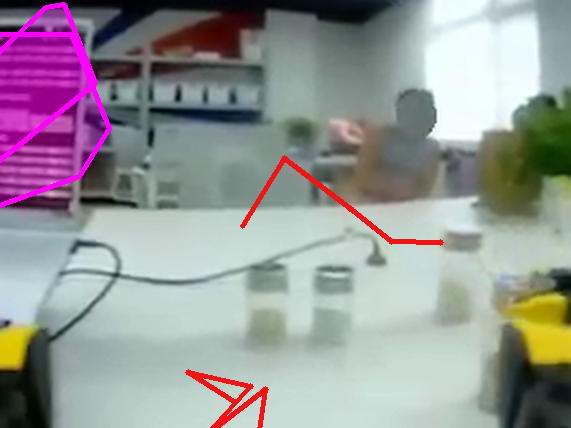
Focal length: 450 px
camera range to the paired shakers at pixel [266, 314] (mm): 490
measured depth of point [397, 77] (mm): 4980
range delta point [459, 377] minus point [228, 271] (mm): -329
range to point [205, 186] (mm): 1717
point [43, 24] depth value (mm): 435
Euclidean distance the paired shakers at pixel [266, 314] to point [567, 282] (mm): 312
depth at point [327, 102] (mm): 5576
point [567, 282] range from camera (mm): 331
